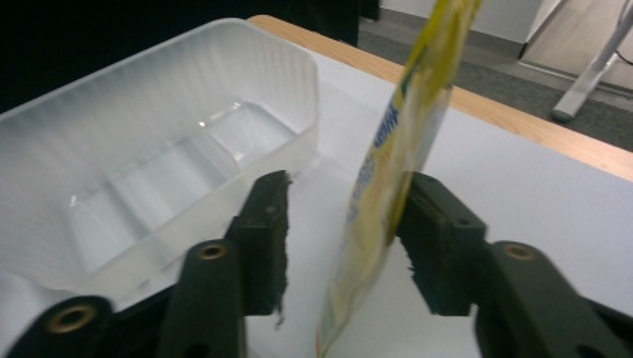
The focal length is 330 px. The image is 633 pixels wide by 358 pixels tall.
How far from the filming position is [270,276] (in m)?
0.079

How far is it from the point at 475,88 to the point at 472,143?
1.232 meters

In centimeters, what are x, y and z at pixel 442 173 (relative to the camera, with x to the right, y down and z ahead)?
(11.1, -0.5, 28.2)

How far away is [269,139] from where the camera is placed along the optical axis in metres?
0.330

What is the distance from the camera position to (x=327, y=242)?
0.823 ft

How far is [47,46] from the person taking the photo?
930 mm

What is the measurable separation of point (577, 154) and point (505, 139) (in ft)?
0.241

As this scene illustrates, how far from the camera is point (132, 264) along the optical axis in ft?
0.705

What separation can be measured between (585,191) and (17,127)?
0.444 metres

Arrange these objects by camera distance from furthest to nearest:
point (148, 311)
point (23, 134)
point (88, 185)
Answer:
point (88, 185) > point (23, 134) > point (148, 311)

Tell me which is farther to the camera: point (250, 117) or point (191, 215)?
point (250, 117)

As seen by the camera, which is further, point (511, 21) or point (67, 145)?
point (511, 21)

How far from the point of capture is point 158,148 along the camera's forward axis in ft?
1.073

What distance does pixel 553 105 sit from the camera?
4.139 feet

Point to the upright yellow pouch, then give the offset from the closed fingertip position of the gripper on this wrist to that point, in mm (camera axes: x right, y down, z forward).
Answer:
(388, 185), offset (12, -7, -22)

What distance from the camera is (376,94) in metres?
0.359

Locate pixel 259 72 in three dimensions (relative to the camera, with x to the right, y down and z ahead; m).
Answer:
(-0.057, -0.109, 0.328)

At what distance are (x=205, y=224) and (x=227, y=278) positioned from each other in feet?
0.642
